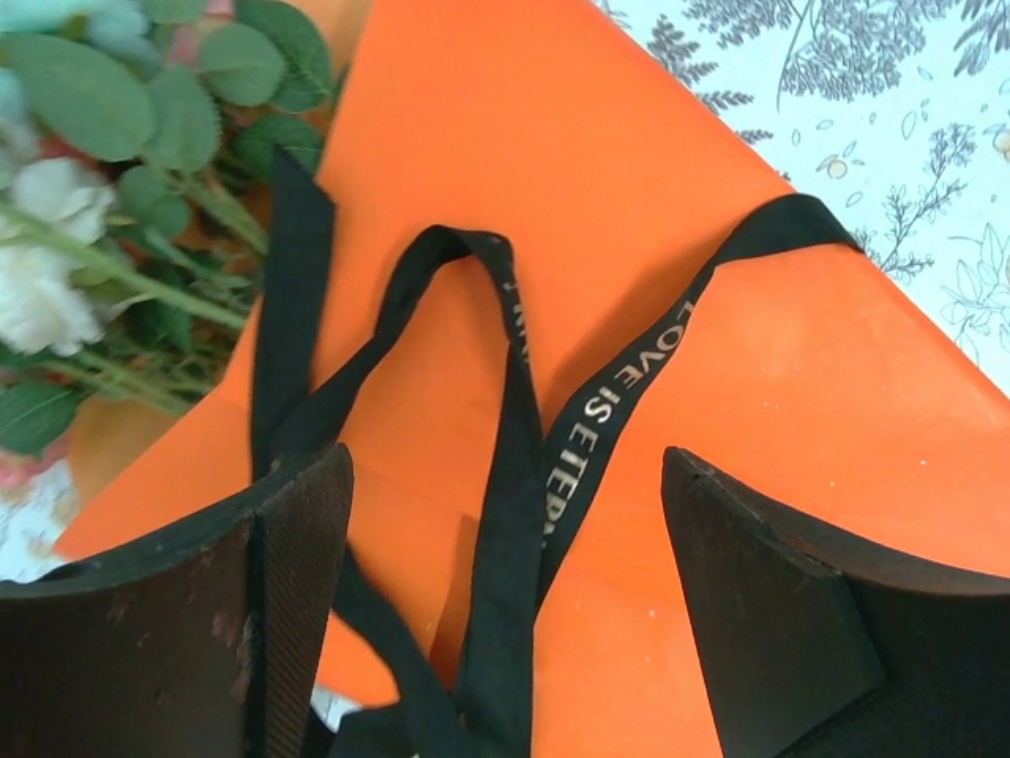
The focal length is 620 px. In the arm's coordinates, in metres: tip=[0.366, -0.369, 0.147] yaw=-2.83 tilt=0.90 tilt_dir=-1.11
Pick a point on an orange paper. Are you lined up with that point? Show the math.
Orange paper: at (663, 176)
Spot straight below the gripper: (548, 436)
Offset right in the picture ≈ 0.043 m
Offset up in the picture ≈ 0.098 m
Picture right, in the arm's axes = (cos(yaw), sin(yaw)) = (cos(-2.83), sin(-2.83)) = (-0.952, -0.307)
Picture up, in the arm's axes = (-sin(yaw), cos(yaw)) = (0.307, -0.952)
Move = offset right × picture right + offset up × picture up = 0.043 × (-0.952, -0.307) + 0.098 × (0.307, -0.952) = (-0.011, -0.106) m
New position = tip + move = (0.366, -0.369) + (-0.011, -0.106) = (0.355, -0.475) m
Distance to move = √((-0.011)² + (-0.106)²) = 0.107 m
Lined up (within 0.02 m)? 0.107 ≥ 0.02, so no
